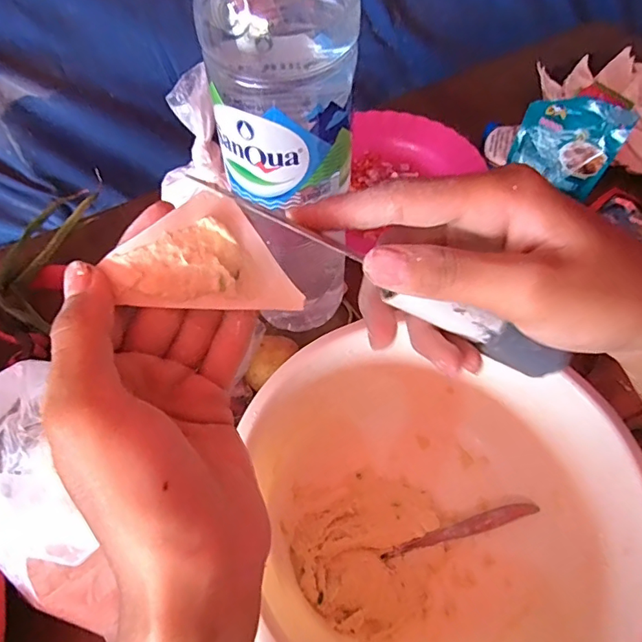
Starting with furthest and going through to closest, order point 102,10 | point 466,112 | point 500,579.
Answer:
point 466,112
point 102,10
point 500,579

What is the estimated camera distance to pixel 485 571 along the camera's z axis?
336 millimetres

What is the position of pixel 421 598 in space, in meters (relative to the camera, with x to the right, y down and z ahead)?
(0.069, 0.191, 0.321)

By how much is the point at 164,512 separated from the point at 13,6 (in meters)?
0.632

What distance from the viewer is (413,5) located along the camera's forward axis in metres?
0.865

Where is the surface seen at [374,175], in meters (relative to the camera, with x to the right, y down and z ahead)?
(0.059, -0.159, 0.557)

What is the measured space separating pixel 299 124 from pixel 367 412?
0.222 meters

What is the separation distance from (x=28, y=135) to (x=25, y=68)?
8.5 cm

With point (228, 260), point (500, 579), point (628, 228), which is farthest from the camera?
point (628, 228)

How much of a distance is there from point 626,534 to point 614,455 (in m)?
0.046

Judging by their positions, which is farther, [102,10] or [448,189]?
[102,10]

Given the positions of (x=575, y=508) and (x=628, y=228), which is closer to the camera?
(x=575, y=508)

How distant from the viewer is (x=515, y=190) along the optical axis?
185 mm

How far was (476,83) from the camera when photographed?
69.6cm

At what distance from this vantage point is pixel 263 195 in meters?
0.312

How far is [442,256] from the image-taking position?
0.615 ft

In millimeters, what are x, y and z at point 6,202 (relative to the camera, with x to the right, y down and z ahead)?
(-434, -159, 688)

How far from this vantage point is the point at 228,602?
0.154m

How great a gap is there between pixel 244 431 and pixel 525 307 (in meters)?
0.183

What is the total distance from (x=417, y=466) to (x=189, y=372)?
0.240 m

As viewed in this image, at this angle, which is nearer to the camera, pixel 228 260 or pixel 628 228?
pixel 228 260

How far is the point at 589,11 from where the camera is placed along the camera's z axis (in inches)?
41.30

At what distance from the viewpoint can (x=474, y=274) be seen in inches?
7.16
